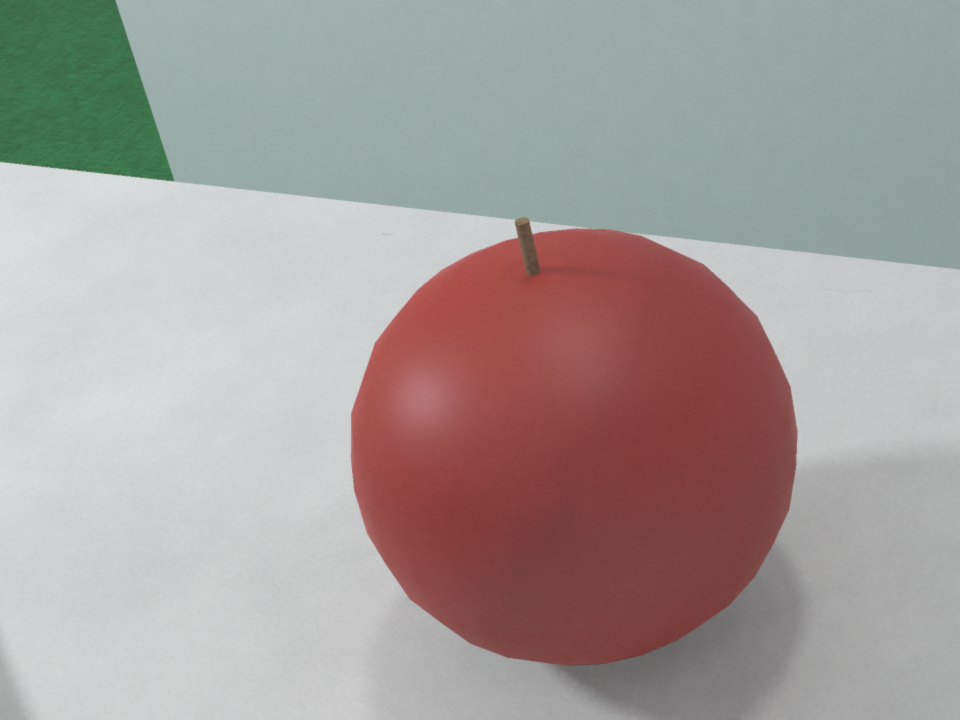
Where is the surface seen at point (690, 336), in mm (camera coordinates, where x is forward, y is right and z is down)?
(349, 35, -4)

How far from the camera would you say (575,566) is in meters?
0.342

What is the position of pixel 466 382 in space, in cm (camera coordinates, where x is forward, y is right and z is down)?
(34.6, -0.2, 0.4)

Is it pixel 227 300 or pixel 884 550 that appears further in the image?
pixel 227 300

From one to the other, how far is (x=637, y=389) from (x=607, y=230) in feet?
0.151

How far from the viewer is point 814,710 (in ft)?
1.187

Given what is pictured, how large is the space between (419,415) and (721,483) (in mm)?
52

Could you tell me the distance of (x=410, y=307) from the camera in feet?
1.210

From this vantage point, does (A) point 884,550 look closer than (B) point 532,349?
No

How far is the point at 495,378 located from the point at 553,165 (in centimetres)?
62.3

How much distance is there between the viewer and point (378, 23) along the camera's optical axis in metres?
0.965

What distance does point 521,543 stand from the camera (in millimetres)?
342

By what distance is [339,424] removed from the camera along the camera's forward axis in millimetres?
468

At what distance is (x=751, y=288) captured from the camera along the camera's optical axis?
479mm

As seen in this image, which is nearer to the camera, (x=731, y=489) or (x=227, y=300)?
(x=731, y=489)

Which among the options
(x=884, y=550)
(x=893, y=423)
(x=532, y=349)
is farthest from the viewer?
(x=893, y=423)

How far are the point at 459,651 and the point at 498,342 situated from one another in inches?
2.97

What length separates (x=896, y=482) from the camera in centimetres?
40.9

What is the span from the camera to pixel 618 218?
3.142ft

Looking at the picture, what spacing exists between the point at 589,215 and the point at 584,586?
631 millimetres

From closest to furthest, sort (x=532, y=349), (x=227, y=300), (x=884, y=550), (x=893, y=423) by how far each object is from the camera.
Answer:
(x=532, y=349) → (x=884, y=550) → (x=893, y=423) → (x=227, y=300)

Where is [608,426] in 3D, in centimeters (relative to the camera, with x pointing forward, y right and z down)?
(33.9, 2.1, 1.1)

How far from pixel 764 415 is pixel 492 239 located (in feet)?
0.589
